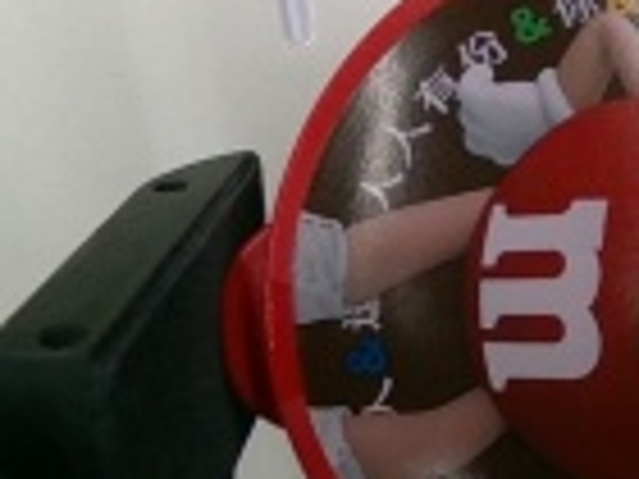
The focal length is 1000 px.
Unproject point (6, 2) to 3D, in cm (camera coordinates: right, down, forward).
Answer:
(-4.6, -3.6, 15.8)

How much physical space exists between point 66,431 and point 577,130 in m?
0.04

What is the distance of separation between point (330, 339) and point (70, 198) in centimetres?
9.8

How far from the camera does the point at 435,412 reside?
0.07 meters

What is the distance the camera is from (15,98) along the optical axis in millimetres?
159

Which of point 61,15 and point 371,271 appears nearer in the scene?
point 371,271

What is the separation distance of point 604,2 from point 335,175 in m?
0.02

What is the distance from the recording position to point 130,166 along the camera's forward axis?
0.523 feet

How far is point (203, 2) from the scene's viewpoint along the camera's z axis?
6.20 inches

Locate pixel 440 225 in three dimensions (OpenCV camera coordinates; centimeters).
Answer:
(0.9, -0.1, 6.9)

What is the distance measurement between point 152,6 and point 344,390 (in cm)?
10.3

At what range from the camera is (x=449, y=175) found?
0.226 feet

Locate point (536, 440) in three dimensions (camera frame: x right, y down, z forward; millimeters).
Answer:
(15, 14, 69)

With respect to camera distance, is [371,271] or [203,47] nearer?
[371,271]

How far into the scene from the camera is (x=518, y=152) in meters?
0.07

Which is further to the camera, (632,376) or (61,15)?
(61,15)

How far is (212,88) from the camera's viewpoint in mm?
158

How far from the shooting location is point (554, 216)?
6.8cm

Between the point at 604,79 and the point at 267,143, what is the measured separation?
0.313 ft

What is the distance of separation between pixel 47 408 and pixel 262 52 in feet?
0.32

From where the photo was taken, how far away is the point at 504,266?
6.9 centimetres
